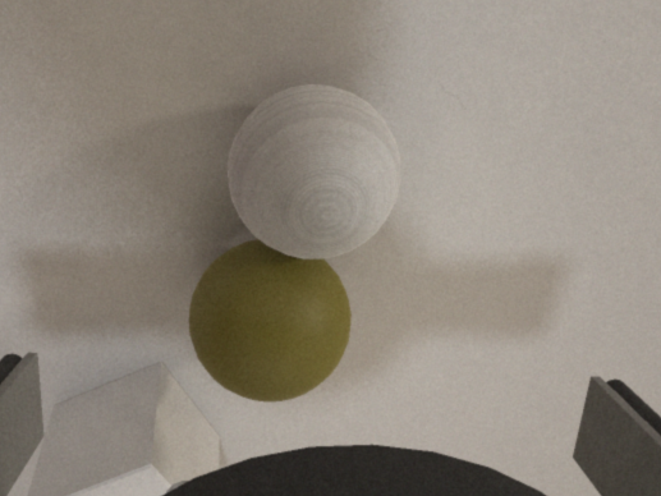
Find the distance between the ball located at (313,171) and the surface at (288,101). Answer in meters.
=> 0.02
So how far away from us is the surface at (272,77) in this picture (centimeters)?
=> 15
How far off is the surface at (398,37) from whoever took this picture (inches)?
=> 6
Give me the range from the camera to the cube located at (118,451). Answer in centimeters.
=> 17
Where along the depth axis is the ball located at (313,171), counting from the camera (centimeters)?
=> 12
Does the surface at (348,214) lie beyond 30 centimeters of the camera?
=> No.
